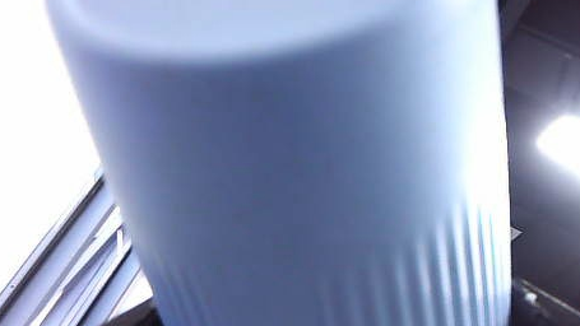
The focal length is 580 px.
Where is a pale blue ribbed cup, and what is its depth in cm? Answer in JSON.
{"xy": [309, 170], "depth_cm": 7.3}
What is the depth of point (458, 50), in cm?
7.4
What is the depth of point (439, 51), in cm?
7.2
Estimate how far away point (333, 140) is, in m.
0.071
